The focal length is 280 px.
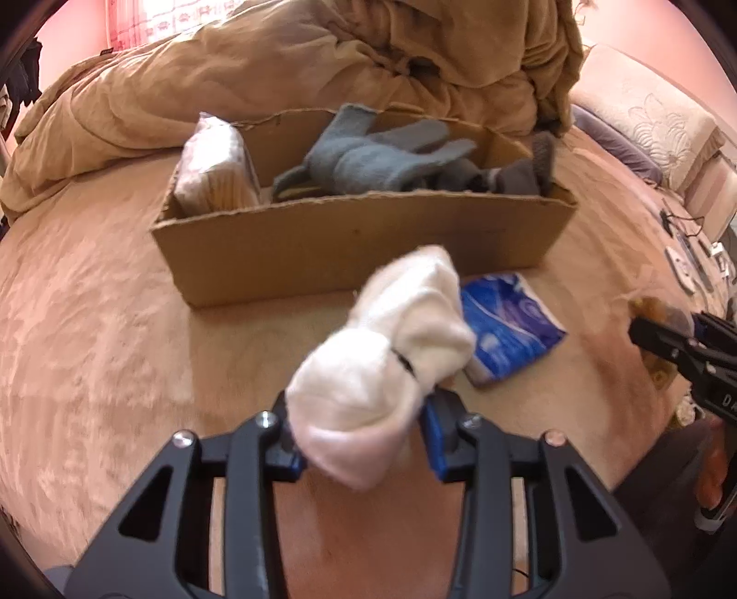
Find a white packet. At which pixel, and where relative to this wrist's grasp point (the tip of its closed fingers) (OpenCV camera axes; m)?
(217, 166), offset (-0.069, -0.096, -0.023)

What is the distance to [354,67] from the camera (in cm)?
26.6

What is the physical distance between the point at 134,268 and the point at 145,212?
0.082 meters

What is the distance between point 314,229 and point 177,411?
0.113 metres

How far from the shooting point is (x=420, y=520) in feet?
0.331

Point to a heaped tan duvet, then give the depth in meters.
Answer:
[277,69], 0.231 meters

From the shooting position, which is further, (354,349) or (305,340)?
(305,340)

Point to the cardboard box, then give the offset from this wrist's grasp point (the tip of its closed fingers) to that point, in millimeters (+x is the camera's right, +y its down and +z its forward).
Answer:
(323, 240), offset (-19, -60, -9)

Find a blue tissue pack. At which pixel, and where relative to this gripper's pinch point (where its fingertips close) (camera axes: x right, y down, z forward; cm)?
(511, 332), offset (7.8, -1.7, 0.7)

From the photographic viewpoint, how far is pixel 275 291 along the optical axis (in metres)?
0.147

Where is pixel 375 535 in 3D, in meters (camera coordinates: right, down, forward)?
(0.004, 0.108, 0.096)

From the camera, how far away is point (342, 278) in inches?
5.95

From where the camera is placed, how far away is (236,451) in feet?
0.207

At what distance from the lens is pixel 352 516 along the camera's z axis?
100mm

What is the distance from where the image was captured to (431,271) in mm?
97

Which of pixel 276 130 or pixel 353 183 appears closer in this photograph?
pixel 353 183

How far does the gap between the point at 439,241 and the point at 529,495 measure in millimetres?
123

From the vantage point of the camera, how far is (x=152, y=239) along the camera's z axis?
6.93 inches

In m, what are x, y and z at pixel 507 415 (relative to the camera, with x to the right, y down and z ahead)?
(0.077, 0.064, 0.132)
